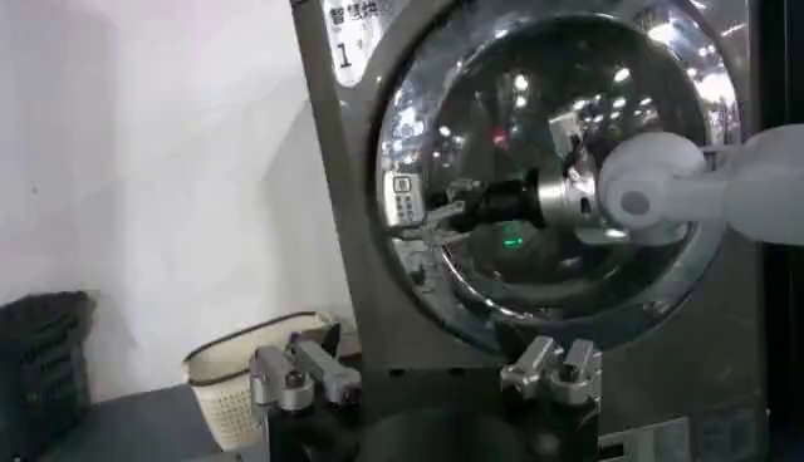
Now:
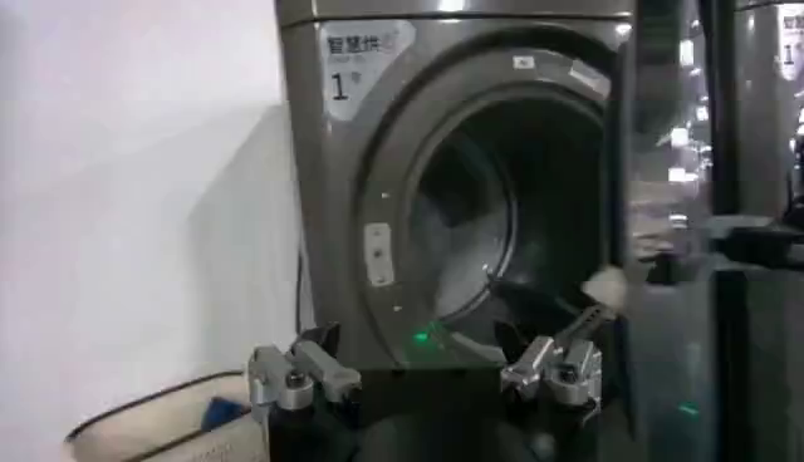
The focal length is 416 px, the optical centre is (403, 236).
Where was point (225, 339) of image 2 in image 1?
[301, 282]
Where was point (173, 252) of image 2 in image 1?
[251, 209]
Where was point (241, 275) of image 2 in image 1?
[309, 226]
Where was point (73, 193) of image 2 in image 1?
[169, 163]
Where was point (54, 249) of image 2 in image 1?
[161, 211]
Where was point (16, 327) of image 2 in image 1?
[145, 274]
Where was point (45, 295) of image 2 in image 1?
[161, 249]
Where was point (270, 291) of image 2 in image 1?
[336, 240]
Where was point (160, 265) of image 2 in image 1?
[242, 220]
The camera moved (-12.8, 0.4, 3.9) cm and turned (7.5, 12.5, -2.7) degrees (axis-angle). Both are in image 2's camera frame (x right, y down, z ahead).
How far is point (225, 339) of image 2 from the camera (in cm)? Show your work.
Same point in image 1: (301, 282)
Lens distortion: small
With the camera's turn undone = (301, 282) rotated by (-7.5, -12.5, 2.7) degrees = (190, 337)
Shift in x = 190 − 225 = -35 px
Pixels from centre = 190 − 403 = -213 px
Depth = (focal length × move right − pixels from centre × move ahead) / shift = (416 × (-12.8) − (-213) × 3.9) / (-35) = (-5324.8 − (-830.7)) / (-35) = -4494.1 / (-35) = 128.4 cm
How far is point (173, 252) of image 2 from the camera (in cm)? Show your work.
Same point in image 1: (251, 209)
Lens distortion: small
With the camera's turn undone = (251, 209) rotated by (-7.5, -12.5, 2.7) degrees = (138, 254)
Shift in x = 138 − 173 = -35 px
Pixels from centre = 138 − 403 = -265 px
Depth = (focal length × move right − pixels from centre × move ahead) / shift = (416 × (-12.8) − (-265) × 3.9) / (-35) = (-5324.8 − (-1033.5)) / (-35) = -4291.3 / (-35) = 122.6 cm
